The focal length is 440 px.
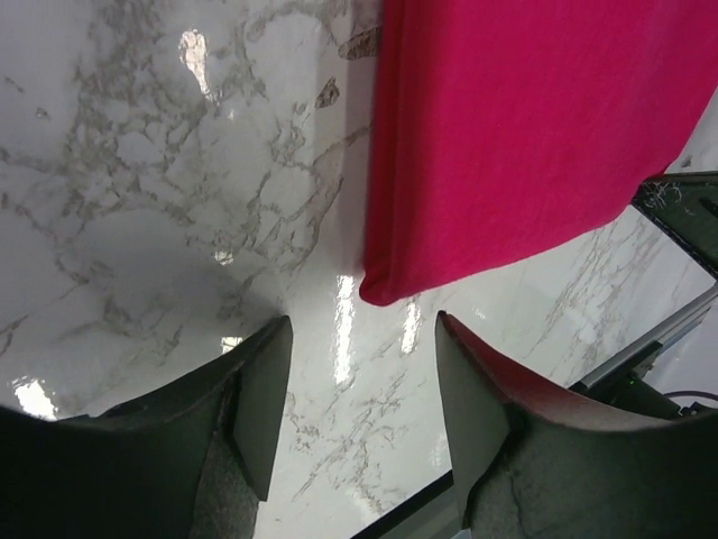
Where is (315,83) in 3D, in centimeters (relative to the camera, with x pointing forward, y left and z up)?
(11.4, 1.3, 4.9)

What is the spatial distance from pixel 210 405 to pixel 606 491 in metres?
0.06

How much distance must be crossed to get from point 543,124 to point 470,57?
0.05 metres

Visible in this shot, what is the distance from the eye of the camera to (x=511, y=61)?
0.12m

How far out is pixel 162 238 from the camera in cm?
11.1

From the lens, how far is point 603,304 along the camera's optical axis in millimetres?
354

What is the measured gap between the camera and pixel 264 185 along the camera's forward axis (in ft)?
0.39

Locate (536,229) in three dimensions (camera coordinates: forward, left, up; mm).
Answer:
(172, -67, 17)

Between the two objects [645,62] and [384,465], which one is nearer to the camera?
[645,62]

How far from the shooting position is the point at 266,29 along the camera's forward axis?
0.10 metres

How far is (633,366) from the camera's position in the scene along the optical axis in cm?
51.8

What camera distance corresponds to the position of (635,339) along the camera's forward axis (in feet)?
1.63

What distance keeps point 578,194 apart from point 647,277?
27.2cm

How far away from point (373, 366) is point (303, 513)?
10.1 cm

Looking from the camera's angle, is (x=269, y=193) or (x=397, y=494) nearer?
(x=269, y=193)

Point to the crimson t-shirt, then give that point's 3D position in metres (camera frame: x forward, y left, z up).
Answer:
[527,124], at (0.142, -0.053, 0.048)

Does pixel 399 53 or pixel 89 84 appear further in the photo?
pixel 399 53

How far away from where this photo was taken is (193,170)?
107 millimetres
